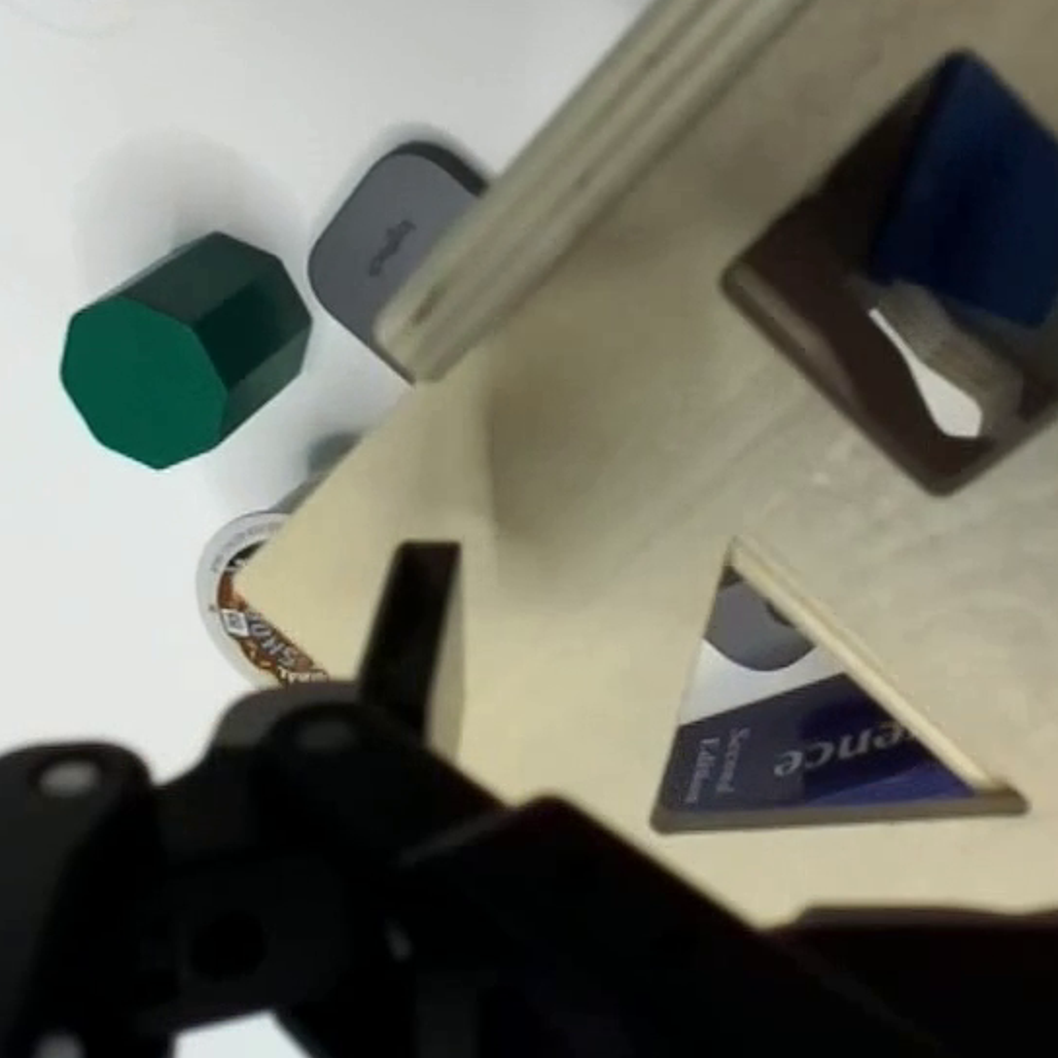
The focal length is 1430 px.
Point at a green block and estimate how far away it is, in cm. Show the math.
Position in the image: (189, 345)
Opposite edges: (85, 418), (292, 287)
Span in pixels = sqrt((292 - 85)^2 + (418 - 287)^2) = 245 px
Physical span ≈ 5.2 cm
Distance from the camera = focal length * physical span / span in pixels = 1430 * 5.2 / 245 = 30.4 cm
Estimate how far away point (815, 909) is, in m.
0.186
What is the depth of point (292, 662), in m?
0.307
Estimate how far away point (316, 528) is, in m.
0.173
